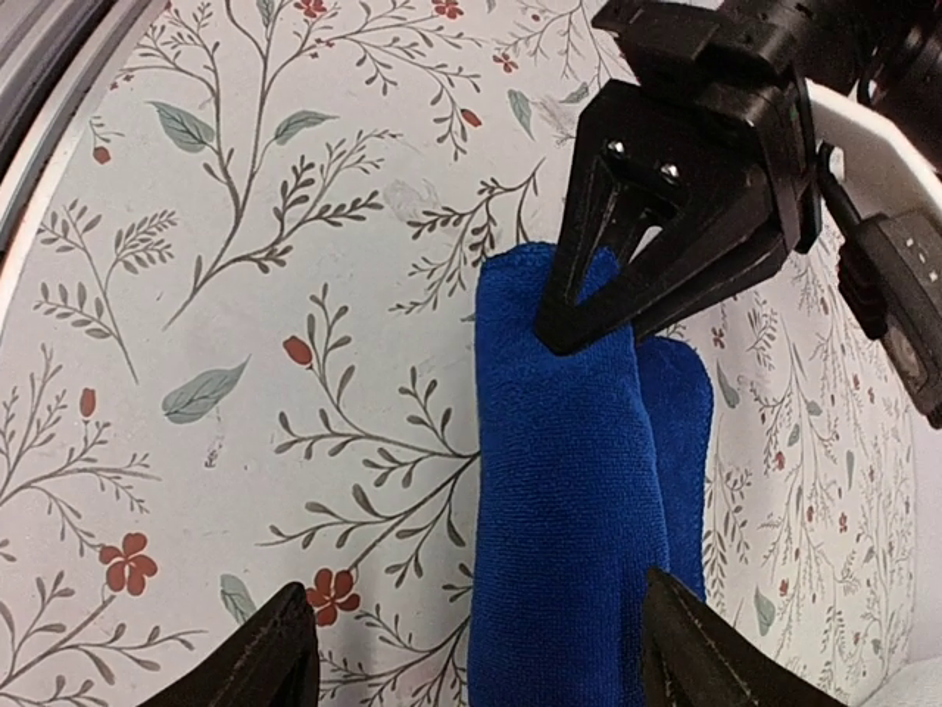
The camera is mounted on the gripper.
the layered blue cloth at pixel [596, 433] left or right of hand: right
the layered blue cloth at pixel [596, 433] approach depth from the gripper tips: 0.05 m
